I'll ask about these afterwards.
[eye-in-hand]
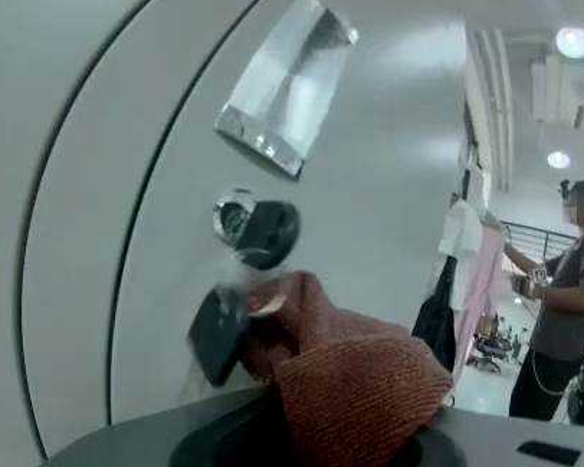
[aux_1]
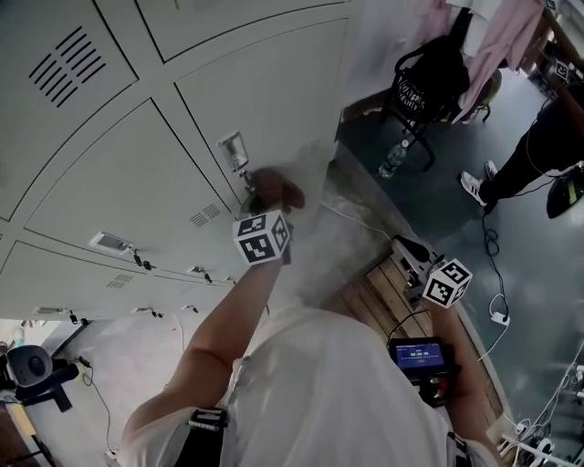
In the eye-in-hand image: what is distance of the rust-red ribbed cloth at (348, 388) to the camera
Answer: 2.4 in.
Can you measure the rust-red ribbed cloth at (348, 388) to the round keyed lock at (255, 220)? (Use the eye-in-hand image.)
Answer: 2.6 in.
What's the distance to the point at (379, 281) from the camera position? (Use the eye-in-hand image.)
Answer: 6.2 in.
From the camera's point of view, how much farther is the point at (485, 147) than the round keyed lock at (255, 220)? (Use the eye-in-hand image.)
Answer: 152.8 in.
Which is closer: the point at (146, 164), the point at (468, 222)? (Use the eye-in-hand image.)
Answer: The point at (146, 164).
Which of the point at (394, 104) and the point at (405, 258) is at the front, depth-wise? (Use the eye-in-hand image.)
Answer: The point at (394, 104).
